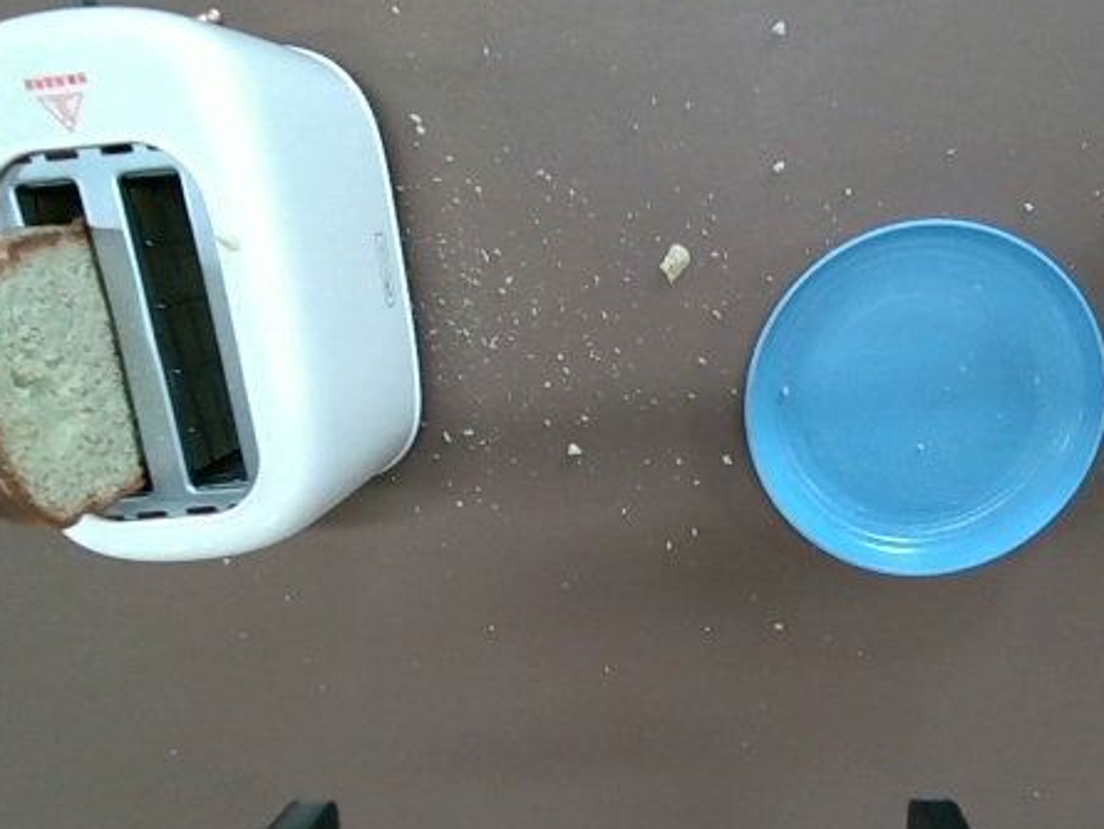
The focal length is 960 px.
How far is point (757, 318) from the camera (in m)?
0.536
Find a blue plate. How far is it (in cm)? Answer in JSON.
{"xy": [931, 373], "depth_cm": 53.6}
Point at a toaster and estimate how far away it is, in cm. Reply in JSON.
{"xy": [214, 150], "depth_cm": 36.4}
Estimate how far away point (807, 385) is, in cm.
53.8
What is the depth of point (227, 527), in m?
0.402
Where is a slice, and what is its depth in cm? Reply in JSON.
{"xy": [16, 341], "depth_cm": 33.8}
